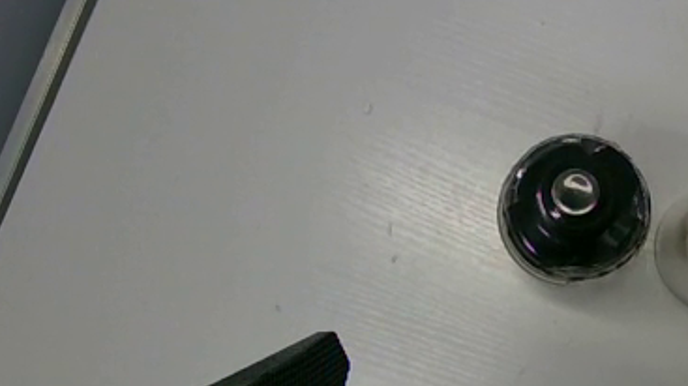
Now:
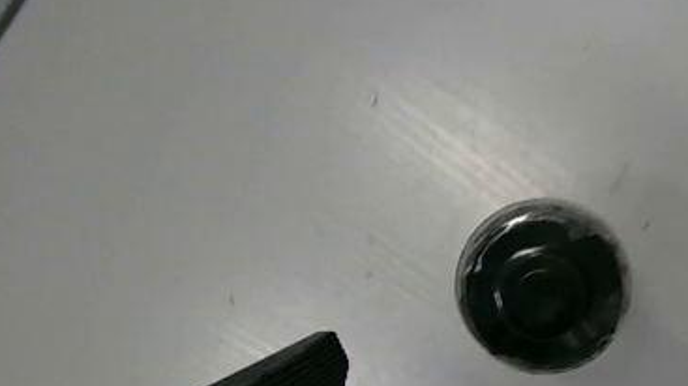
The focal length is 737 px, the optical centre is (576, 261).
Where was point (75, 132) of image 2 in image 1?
[125, 188]
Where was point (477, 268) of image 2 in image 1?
moved
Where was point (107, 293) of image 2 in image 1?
[173, 321]
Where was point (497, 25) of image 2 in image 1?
[464, 23]
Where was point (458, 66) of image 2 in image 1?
[437, 65]
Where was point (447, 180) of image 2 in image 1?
[447, 163]
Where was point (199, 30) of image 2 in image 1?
[214, 82]
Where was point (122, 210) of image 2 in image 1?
[175, 247]
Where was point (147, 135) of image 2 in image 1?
[185, 179]
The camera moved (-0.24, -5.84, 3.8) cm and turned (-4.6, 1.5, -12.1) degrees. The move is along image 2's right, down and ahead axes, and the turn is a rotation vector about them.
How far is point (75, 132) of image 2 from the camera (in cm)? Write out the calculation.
Match in image 1: (125, 188)
Lens distortion: small
Corrected for the turn = (125, 188) rotated by (4.6, -1.5, 12.1) degrees = (123, 28)
Disparity in y = 28 - 132 = -104 px
Pixels from centre = 28 - 261 = -233 px
Depth = (focal length · move down - pixels from centre · move ahead) / disparity = (737 · (-5.84) - (-233) · 3.8) / (-104) = (-4304.08 - (-885.4)) / (-104) = -3418.68 / (-104) = 32.9 cm
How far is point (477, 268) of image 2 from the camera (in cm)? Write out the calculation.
Match in image 1: it moved, so can't triangulate
Estimated depth ≈ 24.2 cm
